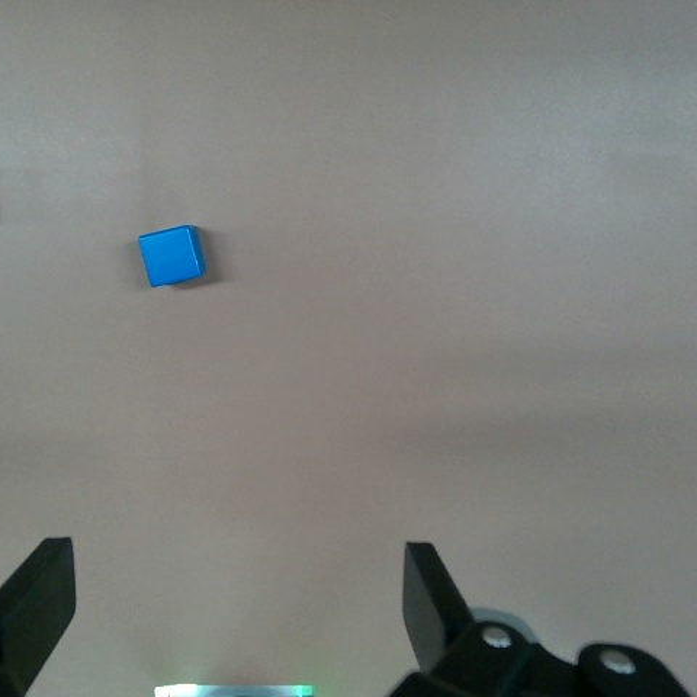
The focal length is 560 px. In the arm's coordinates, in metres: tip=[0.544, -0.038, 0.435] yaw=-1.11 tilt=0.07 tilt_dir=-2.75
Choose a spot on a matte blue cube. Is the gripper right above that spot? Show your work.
Matte blue cube: at (173, 257)
Spot straight below the gripper: (270, 331)
Gap right in the image ≈ -0.089 m
Gap up in the image ≈ 0.078 m
Image right, in the arm's axes = (cos(yaw), sin(yaw)) = (cos(-1.11), sin(-1.11)) = (0.445, -0.896)
Image up, in the arm's axes = (-sin(yaw), cos(yaw)) = (0.896, 0.445)
Move = gap right × image right + gap up × image up = -0.089 × (0.445, -0.896) + 0.078 × (0.896, 0.445) = (0.030, 0.114) m
Goal = tip + move = (0.544, -0.038) + (0.030, 0.114) = (0.574, 0.076) m
Distance to move = √(0.030² + 0.114²) = 0.118 m
Lined up (within 0.02 m)? 0.118 ≥ 0.02, so no
